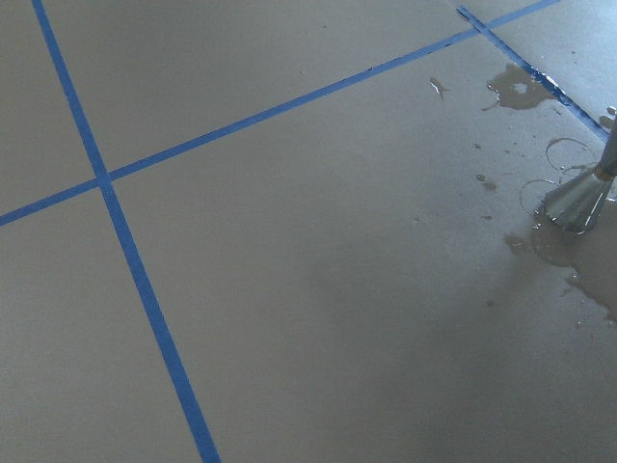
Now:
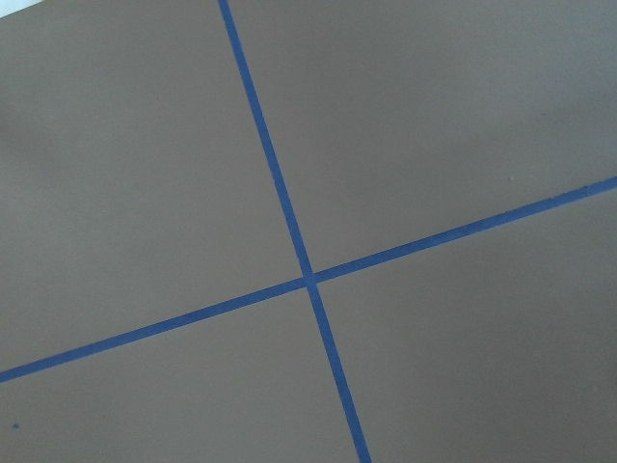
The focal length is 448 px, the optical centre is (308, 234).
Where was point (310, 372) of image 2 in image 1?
[102, 268]
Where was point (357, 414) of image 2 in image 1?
[158, 300]
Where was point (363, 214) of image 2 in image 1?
[162, 116]
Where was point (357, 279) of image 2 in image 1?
[156, 170]
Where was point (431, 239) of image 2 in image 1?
[232, 126]
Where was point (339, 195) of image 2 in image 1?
[137, 105]
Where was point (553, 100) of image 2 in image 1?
[330, 17]
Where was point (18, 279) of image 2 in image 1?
out of view
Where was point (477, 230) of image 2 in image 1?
[276, 112]
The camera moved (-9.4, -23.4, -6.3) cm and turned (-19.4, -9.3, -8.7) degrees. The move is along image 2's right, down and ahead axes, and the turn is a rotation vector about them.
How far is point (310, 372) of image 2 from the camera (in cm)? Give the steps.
In image 1: (102, 268)
Lens distortion: small
Without the rotation = (102, 268) rotated by (19.4, 9.3, 8.7) degrees = (187, 90)
Shift in y = 90 − 372 = -282 px
Pixels from centre = 90 − 234 = -144 px
Depth = (focal length × move down − pixels from centre × move ahead) ÷ shift = (448 × (-23.4) − (-144) × (-6.3)) ÷ (-282) = (-10483.2 − 907.2) ÷ (-282) = -11390.4 ÷ (-282) = 40.4 cm
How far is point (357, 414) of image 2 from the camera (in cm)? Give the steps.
In image 1: (158, 300)
Lens distortion: small
Without the rotation = (158, 300) rotated by (19.4, 9.3, 8.7) degrees = (238, 130)
Shift in y = 130 − 414 = -284 px
Pixels from centre = 130 − 234 = -104 px
Depth = (focal length × move down − pixels from centre × move ahead) ÷ shift = (448 × (-23.4) − (-104) × (-6.3)) ÷ (-284) = (-10483.2 − 655.2) ÷ (-284) = -11138.4 ÷ (-284) = 39.2 cm
